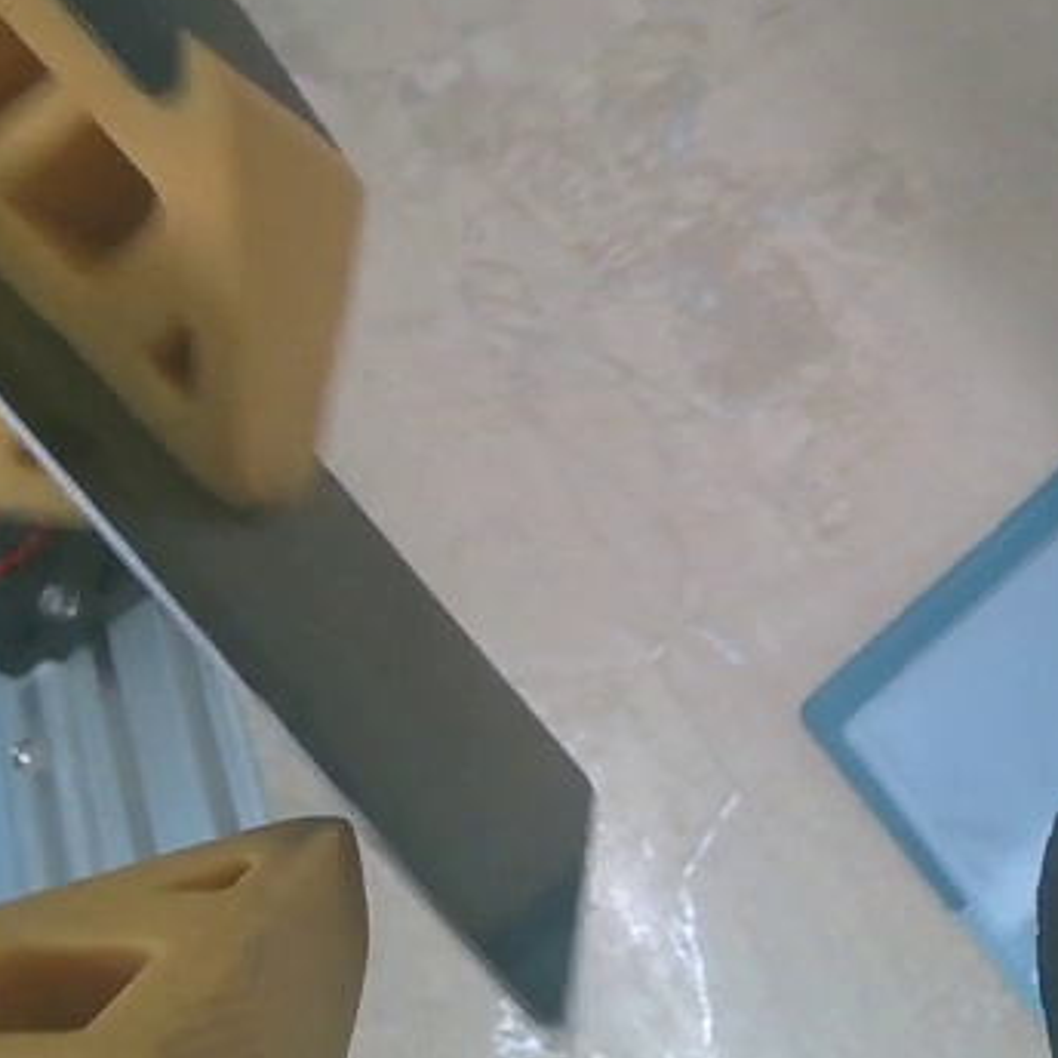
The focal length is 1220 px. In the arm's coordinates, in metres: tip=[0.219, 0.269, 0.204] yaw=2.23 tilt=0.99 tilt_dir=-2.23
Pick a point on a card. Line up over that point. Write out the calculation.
Card: at (309, 628)
Going straight down, the gripper lands at: (1044, 988)
Gap right in the image ≈ -0.031 m
Gap up in the image ≈ 0.019 m
Image right, in the arm's axes = (cos(yaw), sin(yaw)) = (cos(2.23), sin(2.23)) = (-0.612, 0.790)
Image up, in the arm's axes = (-sin(yaw), cos(yaw)) = (-0.790, -0.612)
Move = gap right · image right + gap up · image up = -0.031 · (-0.612, 0.790) + 0.019 · (-0.790, -0.612) = (0.004, -0.036) m
New position = tip + move = (0.219, 0.269) + (0.004, -0.036) = (0.223, 0.233) m
Length of the move = √(0.004² + (-0.036)²) = 0.036 m
Lined up before the move (within 0.02 m)? 0.036 ≥ 0.02, so no
